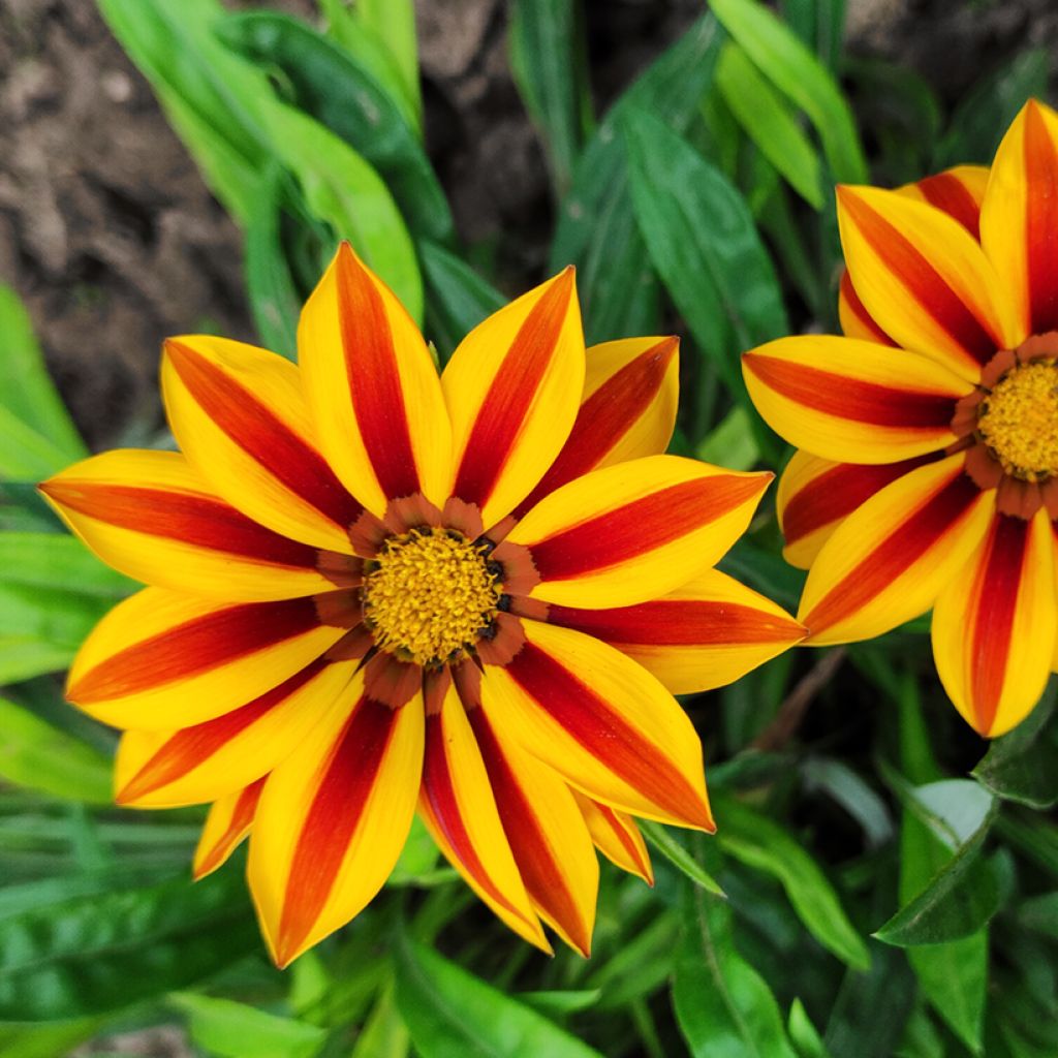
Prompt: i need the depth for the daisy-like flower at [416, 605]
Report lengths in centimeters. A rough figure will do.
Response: About 17 cm

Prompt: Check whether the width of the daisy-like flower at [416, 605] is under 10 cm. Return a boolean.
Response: True

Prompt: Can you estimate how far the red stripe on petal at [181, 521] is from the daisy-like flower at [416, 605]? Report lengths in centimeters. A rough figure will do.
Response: About 3 cm

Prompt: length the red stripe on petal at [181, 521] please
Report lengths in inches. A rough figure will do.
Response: About 1 in

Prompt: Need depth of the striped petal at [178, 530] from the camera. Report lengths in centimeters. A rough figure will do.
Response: About 16 cm

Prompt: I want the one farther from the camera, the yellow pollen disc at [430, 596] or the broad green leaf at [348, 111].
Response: The broad green leaf

